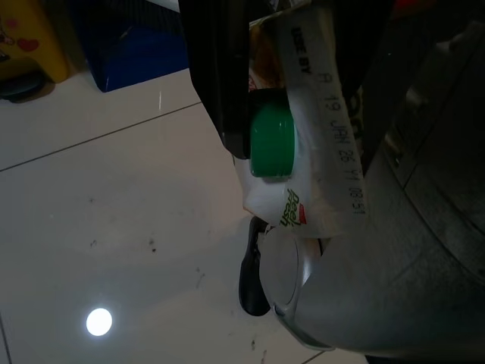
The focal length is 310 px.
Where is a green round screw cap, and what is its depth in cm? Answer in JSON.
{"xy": [270, 142], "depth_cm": 8.1}
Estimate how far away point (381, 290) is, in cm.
13.2
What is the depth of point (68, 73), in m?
0.637
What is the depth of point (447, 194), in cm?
9.1
